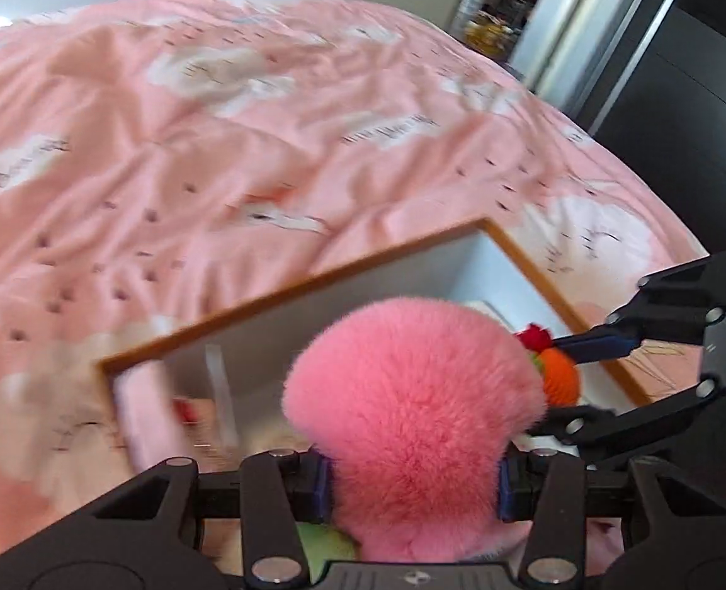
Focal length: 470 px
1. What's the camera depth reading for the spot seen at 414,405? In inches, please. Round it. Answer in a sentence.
Its depth is about 5 in.
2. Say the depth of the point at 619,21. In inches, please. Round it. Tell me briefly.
Approximately 62 in.
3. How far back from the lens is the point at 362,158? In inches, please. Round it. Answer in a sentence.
It's roughly 24 in from the lens.
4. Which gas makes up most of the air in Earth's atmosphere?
Nitrogen
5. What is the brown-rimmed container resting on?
The container is resting on the pink patterned bedding.
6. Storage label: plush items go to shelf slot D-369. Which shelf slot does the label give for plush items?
D-369
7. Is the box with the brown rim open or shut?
Open
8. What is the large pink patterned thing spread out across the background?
A pink bedspread or quilt
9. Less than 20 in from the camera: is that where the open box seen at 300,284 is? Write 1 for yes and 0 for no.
1
